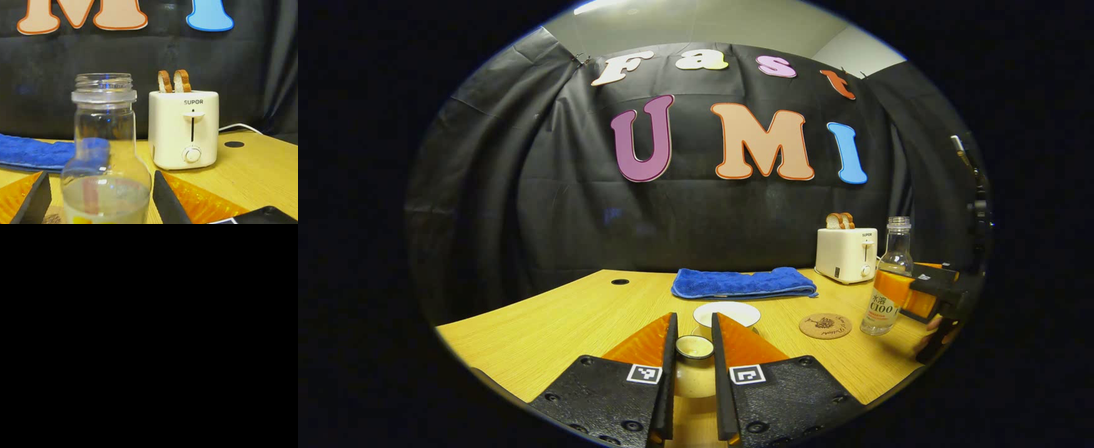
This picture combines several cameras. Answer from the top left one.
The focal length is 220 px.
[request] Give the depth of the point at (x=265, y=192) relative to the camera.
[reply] 0.283m.
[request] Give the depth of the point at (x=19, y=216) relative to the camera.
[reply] 0.082m.
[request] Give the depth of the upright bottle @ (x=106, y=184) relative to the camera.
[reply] 0.112m.
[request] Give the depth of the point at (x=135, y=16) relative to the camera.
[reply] 0.503m.
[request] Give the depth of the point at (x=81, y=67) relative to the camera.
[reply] 0.516m.
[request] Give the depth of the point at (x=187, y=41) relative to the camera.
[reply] 0.546m.
